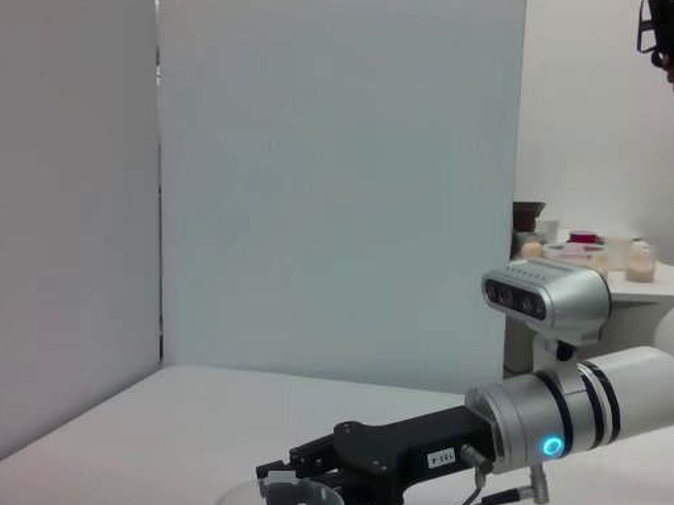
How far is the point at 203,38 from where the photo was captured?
0.882m

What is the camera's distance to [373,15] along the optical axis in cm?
84.0

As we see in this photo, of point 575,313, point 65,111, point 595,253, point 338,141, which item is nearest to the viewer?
point 575,313

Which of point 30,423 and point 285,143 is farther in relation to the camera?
point 285,143

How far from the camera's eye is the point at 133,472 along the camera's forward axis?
65.4cm

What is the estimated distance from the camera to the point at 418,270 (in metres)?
0.877

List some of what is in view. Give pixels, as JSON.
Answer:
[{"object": "clear cup", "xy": [282, 500]}]

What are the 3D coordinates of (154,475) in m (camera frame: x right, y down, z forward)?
(-0.147, 0.181, 0.649)

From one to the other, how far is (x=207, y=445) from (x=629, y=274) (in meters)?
1.375

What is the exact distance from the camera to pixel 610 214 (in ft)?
8.251

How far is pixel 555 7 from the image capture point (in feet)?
8.035

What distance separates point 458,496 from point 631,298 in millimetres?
1227

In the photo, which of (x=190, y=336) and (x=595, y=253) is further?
(x=595, y=253)

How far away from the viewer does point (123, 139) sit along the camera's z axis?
83.4 cm

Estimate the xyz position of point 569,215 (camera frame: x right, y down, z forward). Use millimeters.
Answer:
(728, -116, 2546)

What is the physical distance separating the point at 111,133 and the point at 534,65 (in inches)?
76.03

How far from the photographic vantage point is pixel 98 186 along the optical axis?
0.796 m

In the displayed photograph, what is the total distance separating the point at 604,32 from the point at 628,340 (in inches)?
41.73
